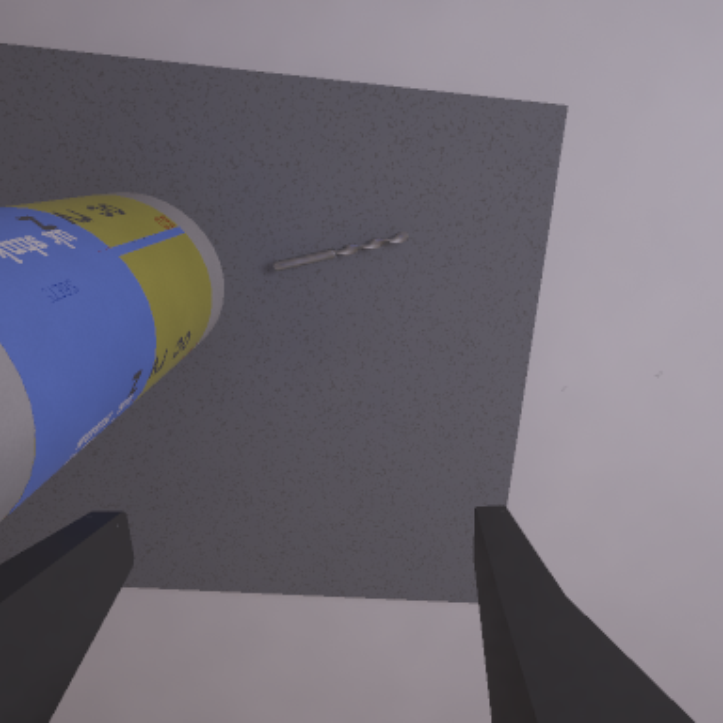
**sideways and vertical correction to aim the gripper at the surface at [539, 130] in cm? Just the number. Positive means right and up.**
(6.9, 8.6)

**sideways and vertical correction to aim the gripper at the surface at [597, 563] in cm? Just the number. Count right and up as positive.**
(10.8, -10.5)

**Say whether the surface at [686, 462] is left of the gripper.**
no

**If we only count the gripper's forward direction, how far is the drill bit from the fingertips in cm? Just the number.**
11.7

